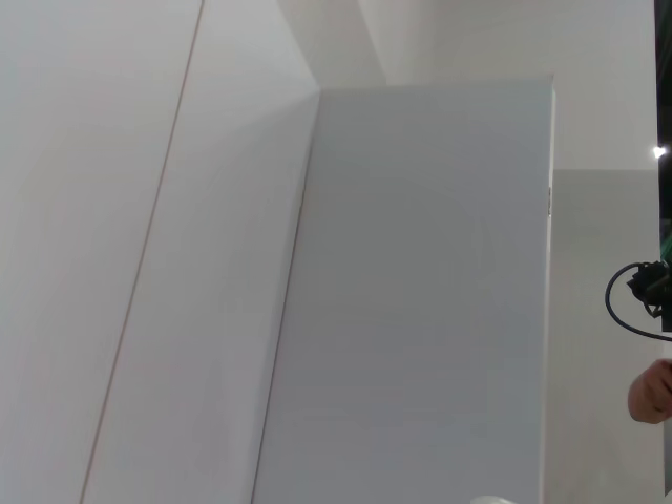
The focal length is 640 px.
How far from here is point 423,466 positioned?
0.863 m

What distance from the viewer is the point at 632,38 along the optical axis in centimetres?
203.9

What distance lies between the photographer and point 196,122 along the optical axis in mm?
729

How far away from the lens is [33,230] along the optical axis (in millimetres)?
503

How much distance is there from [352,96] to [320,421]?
0.540m

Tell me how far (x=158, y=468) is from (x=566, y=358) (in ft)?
4.581

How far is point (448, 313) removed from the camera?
3.018 ft

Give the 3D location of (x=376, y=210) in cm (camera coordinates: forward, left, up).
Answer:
(100.3, -7.4, 7.0)

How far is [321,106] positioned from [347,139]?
0.084 metres

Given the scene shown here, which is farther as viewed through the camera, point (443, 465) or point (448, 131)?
point (448, 131)

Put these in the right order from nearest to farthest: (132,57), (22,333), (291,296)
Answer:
(22,333)
(132,57)
(291,296)

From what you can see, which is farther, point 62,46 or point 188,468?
point 188,468

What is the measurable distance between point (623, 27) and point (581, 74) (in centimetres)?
20.4

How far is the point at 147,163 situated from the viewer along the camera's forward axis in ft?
2.104

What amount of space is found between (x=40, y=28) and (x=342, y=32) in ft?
2.718

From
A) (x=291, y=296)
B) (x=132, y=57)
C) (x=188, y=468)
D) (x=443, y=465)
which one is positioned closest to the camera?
(x=132, y=57)

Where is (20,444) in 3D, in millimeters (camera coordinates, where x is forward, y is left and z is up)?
(498, 238, -146)

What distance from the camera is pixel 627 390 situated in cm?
172.9

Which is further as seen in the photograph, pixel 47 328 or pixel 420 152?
pixel 420 152

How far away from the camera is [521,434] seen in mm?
846

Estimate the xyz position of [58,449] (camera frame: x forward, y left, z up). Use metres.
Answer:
(0.537, 0.225, -0.162)

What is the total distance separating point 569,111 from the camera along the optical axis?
79.63 inches

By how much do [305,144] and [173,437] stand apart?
531 millimetres
